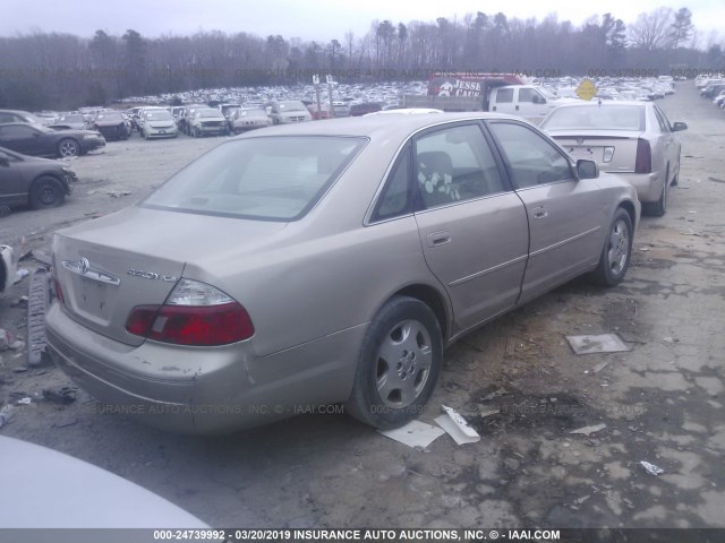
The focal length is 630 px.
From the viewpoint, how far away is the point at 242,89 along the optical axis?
64.1 meters

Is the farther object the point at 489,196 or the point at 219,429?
the point at 489,196

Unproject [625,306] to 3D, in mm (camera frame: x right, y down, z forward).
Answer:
(2217, 291, 5262)

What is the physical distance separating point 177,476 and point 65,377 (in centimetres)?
162

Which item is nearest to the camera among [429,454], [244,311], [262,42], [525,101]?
[244,311]

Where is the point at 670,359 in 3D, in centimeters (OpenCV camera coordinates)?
(209, 60, 424)

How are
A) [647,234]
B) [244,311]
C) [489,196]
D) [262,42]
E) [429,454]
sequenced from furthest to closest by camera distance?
[262,42] → [647,234] → [489,196] → [429,454] → [244,311]

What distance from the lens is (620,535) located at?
261 cm

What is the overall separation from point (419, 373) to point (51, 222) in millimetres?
8219

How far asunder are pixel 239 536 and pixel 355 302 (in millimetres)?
1152

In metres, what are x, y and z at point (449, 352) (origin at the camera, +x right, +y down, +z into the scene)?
(0.62, 0.58, 4.47)

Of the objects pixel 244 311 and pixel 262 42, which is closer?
pixel 244 311

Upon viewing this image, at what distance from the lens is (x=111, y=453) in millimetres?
3307

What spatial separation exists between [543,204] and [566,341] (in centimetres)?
104

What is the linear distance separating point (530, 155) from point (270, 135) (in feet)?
6.30

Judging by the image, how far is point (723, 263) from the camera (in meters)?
6.44

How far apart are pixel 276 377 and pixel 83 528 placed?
3.92ft

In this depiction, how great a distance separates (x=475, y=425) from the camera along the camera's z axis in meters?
3.48

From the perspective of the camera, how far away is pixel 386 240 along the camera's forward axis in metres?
3.21

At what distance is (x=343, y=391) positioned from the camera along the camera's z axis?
308 centimetres

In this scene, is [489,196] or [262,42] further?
[262,42]

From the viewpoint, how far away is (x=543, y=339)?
464 centimetres

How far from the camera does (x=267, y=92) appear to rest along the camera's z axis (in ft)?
201
